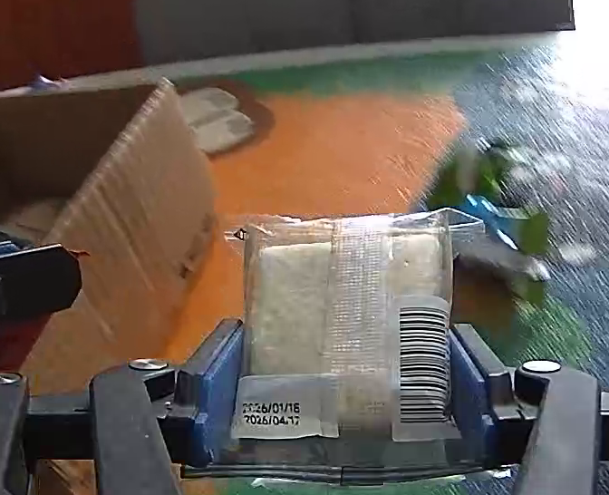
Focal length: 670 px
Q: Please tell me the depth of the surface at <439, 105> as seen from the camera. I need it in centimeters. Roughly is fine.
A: The depth of the surface at <439, 105> is 45 centimeters.
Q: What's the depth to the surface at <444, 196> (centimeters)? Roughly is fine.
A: The depth of the surface at <444, 196> is 36 centimeters.
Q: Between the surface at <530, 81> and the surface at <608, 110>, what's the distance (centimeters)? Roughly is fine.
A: The 3D distance between the surface at <530, 81> and the surface at <608, 110> comes to 7 centimeters.
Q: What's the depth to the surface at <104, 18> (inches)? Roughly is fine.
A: The range from the camera to the surface at <104, 18> is 37 inches.
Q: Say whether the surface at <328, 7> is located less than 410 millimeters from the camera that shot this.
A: Nope.
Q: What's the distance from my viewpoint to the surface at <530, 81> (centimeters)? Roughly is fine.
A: The distance between the lens and the surface at <530, 81> is 45 centimeters.
